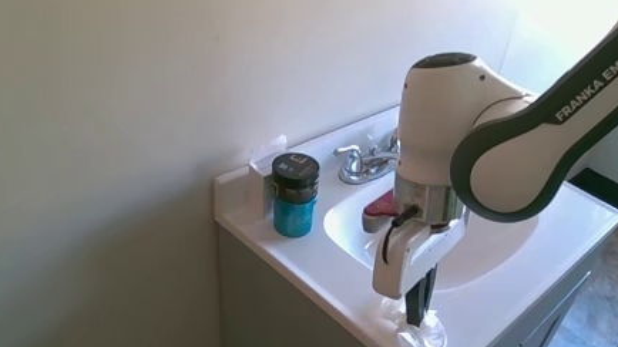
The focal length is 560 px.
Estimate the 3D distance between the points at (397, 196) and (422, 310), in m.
0.17
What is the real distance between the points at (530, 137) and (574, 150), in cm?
3.9
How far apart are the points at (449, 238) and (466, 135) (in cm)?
16.4
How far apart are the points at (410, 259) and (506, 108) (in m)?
0.19
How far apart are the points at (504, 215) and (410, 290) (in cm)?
23.1
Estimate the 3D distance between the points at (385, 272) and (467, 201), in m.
0.14
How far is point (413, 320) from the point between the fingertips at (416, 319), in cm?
1.0
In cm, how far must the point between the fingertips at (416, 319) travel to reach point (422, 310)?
3.0
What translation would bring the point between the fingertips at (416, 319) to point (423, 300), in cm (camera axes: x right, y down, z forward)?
0.6, -2.8, -3.3
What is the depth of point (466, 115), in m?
0.58
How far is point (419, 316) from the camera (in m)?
0.75
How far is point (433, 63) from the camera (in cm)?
57.7
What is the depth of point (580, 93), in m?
0.47
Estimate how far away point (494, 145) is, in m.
0.50
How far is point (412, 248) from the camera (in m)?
0.63
